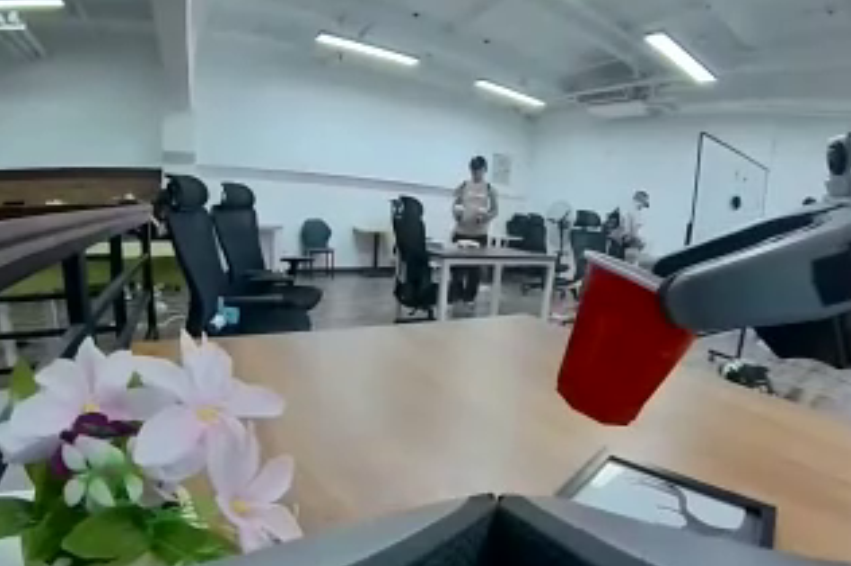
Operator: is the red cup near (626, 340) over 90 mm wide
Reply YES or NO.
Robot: NO
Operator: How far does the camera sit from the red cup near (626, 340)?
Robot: ~18.5 cm
